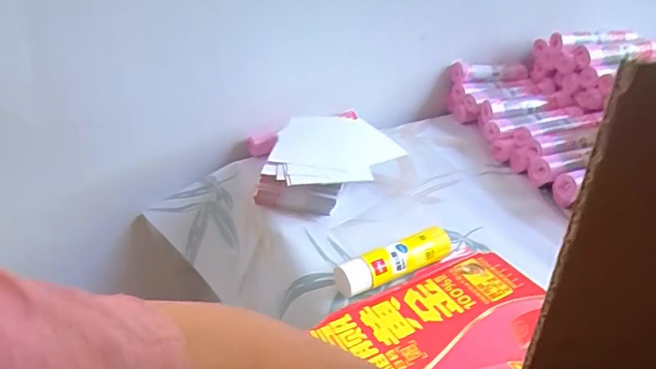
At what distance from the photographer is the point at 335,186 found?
481 mm

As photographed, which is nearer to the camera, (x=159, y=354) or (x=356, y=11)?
(x=159, y=354)

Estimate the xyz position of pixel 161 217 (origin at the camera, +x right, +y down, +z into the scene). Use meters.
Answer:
(-0.191, 0.038, 0.589)

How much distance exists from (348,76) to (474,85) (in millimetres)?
240

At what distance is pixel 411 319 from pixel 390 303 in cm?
2.1

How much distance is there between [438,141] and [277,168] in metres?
0.258

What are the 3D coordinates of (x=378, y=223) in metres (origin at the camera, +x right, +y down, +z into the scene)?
(0.049, 0.039, 0.505)

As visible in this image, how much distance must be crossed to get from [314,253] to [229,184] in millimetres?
153

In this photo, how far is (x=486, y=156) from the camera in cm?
59.5

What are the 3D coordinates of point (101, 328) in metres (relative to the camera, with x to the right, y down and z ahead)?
(-0.082, 0.052, 0.185)

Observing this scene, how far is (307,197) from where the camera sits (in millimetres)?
491

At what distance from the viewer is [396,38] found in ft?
1.682

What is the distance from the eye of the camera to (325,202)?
488 mm

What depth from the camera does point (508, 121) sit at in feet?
1.982

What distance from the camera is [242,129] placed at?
0.555 m

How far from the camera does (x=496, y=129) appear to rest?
605mm

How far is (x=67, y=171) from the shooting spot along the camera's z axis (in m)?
0.602

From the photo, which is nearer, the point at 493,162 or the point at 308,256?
the point at 308,256

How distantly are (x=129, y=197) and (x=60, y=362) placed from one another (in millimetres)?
525

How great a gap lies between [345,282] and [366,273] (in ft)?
0.063

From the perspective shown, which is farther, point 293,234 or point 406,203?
point 406,203

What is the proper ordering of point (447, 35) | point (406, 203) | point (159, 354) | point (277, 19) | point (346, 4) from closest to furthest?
point (159, 354)
point (277, 19)
point (346, 4)
point (406, 203)
point (447, 35)

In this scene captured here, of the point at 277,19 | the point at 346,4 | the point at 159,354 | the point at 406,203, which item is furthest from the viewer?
the point at 406,203
